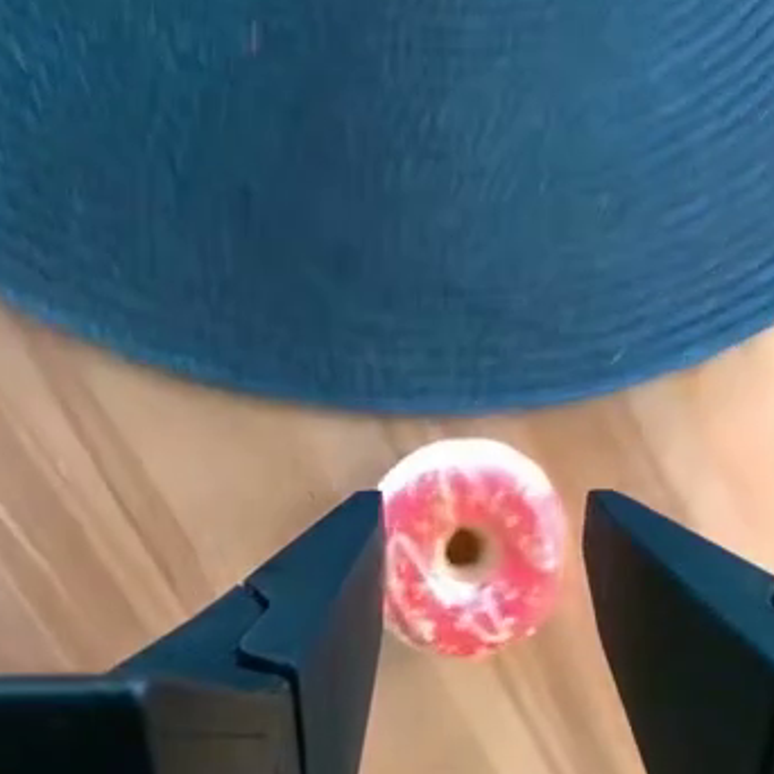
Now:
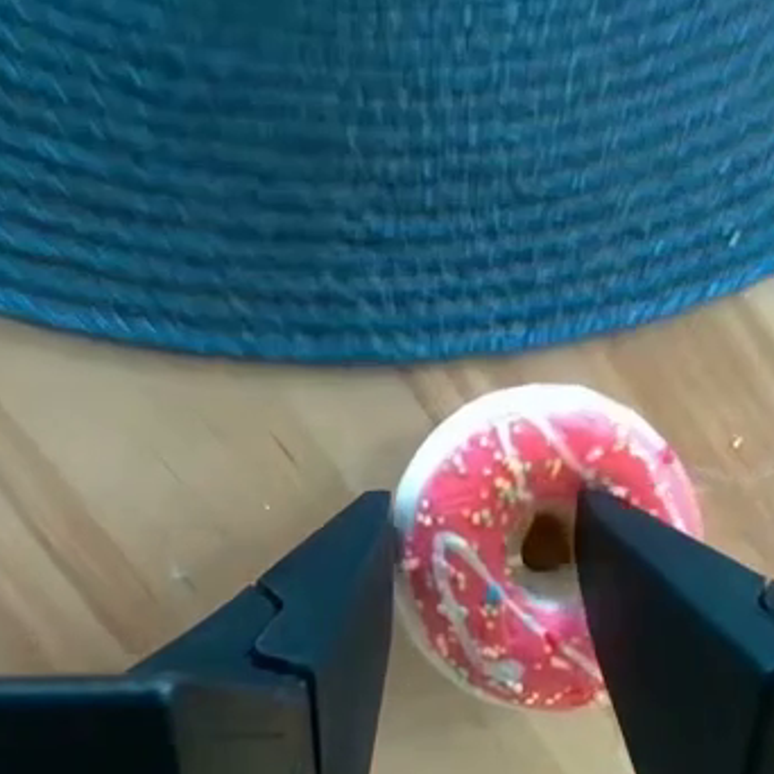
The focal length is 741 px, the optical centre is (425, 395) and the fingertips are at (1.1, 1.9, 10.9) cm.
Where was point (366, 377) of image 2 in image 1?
[355, 418]
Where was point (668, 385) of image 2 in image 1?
[563, 448]
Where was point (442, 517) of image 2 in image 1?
[398, 521]
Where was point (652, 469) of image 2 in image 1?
[539, 507]
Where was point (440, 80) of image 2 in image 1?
[430, 224]
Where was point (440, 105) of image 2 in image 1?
[428, 241]
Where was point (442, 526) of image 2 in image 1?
[395, 531]
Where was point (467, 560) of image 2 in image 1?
[408, 554]
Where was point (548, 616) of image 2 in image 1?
[458, 593]
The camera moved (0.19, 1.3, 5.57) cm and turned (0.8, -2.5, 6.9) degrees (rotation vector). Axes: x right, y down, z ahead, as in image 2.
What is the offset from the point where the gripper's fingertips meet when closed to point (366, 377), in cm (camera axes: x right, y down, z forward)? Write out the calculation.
Same point in image 1: (355, 418)
Lens distortion: small
Corrected for the turn = (355, 418) rotated by (-0.8, 2.5, -6.9) degrees = (391, 435)
Shift in y = 435 - 377 = 58 px
Pixels from centre = 435 - 395 = 40 px
Depth = (focal length * move down - pixels from centre * move ahead) / shift = (741 * 1.3 - 40 * 5.57) / 58 = (963.3 - 222.8) / 58 = 740.5 / 58 = 12.8 cm
Right of the camera = (x - centre x) * depth / focal length = (366 - 425) * 12.8 / 741 = -1.0 cm
Down from the camera = (y - centre y) * depth / focal length = (377 - 395) * 12.8 / 741 = -0.3 cm
From the fingertips = (right, down, depth) - fingertips = (-1.0, -0.3, 12.8) - (1.1, 1.9, 10.9) = (-2.1, -2.2, 1.9) cm
Would closing now pinch that exact spot? no
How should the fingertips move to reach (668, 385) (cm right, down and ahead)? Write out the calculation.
Same point in image 1: (563, 448)
Lens distortion: small
Corrected for the turn = (563, 448) rotated by (-0.8, 2.5, -6.9) degrees = (603, 440)
Shift in x = 603 - 668 = -65 px
Pixels from centre = 603 - 425 = 178 px
Depth = (focal length * move right - pixels from centre * move ahead) / shift = (741 * 0.19 - 178 * 5.57) / (-65) = (140.79 - 991.46) / (-65) = -850.67 / (-65) = 13.1 cm
Right of the camera = (x - centre x) * depth / focal length = (668 - 425) * 13.1 / 741 = 4.3 cm
Down from the camera = (y - centre y) * depth / focal length = (385 - 395) * 13.1 / 741 = -0.2 cm
From the fingertips = (right, down, depth) - fingertips = (4.3, -0.2, 13.1) - (1.1, 1.9, 10.9) = (3.2, -2.1, 2.2) cm
Would closing now pinch that exact spot? no
